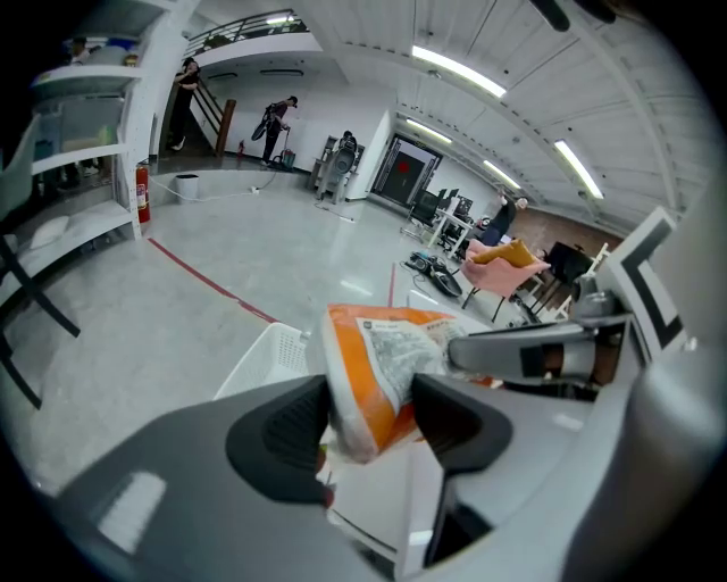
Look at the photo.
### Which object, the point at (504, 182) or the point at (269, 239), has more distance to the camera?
the point at (504, 182)

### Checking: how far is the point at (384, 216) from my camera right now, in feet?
13 feet

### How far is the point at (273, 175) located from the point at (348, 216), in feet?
5 feet

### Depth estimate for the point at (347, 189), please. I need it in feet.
12 feet

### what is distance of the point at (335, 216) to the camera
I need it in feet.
8 feet

